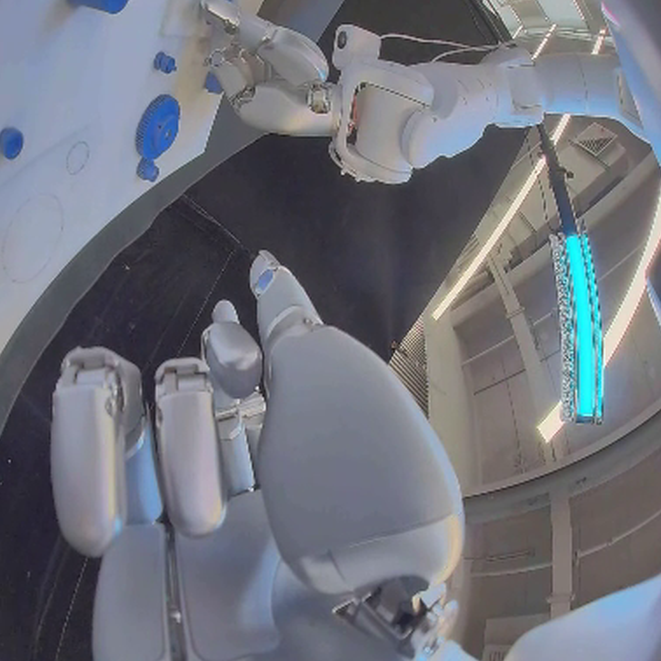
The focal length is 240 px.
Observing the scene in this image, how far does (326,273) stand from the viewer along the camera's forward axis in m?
1.157

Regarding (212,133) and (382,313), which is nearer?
(212,133)

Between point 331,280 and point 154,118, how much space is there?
1042 mm

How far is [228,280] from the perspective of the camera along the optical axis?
2.736ft

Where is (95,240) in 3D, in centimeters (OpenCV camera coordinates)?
(-25.4, -8.6, 17.0)

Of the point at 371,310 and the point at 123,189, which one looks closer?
the point at 123,189

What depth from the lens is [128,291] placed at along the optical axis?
568 mm

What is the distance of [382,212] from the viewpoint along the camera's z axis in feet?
3.555

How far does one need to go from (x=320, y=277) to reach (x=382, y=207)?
405mm

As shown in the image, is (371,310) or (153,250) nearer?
(153,250)

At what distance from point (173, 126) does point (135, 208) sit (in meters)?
0.109

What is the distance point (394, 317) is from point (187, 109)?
4.237ft

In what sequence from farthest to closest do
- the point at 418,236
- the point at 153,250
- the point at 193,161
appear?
the point at 418,236, the point at 153,250, the point at 193,161

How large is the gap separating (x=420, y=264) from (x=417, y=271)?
0.037 meters

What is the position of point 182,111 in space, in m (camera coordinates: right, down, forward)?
(-0.170, -0.221, 0.206)

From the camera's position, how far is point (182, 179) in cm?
31.7

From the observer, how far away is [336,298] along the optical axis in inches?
47.99

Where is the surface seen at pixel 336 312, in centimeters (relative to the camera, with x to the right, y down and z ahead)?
(3.2, -7.5, 121.6)

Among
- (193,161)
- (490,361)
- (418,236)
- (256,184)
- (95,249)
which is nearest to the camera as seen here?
(95,249)

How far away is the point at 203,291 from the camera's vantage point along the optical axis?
768mm

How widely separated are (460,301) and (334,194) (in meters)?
2.476

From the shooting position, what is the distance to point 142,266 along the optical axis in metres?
0.603

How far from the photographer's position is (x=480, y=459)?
2.203m
